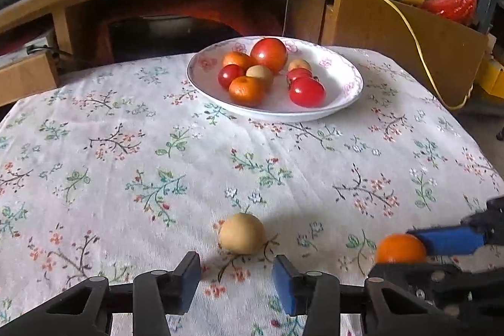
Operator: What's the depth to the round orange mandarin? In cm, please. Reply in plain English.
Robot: Roughly 14.1 centimetres from the viewpoint.
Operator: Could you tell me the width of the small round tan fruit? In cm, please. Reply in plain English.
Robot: 2.8 centimetres, roughly.
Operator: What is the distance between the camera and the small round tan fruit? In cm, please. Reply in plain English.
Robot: That's 15.9 centimetres.
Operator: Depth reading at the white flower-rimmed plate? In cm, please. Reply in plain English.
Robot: The camera is 27.4 centimetres from the white flower-rimmed plate.
